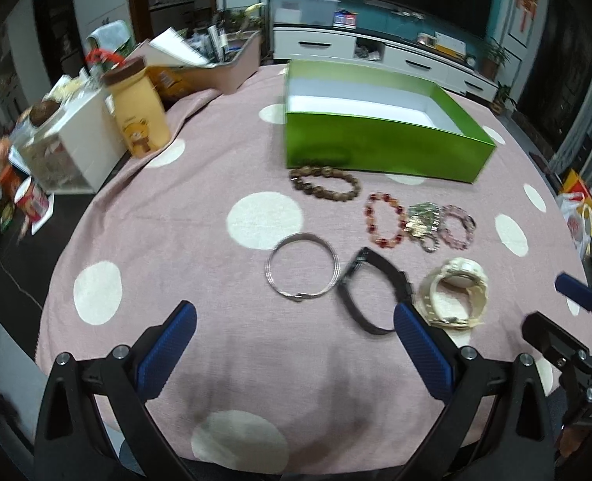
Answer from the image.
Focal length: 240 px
How far does the camera sit from the surface at (287, 334) in millimeters?
Answer:
172 mm
How much is the distance from the surface at (287, 334) to the surface at (168, 408) in millimeters?
Answer:
117 mm
What distance is there between the surface at (472, 227) and the surface at (225, 157) in millimeters?
Answer:
314 mm
How much distance lies between the surface at (396, 158) and the surface at (206, 201), point to point in millimeters?
Answer:
217 mm
The surface at (225, 157) or the surface at (168, 408): which one is farther away from the camera?
Answer:
The surface at (225, 157)
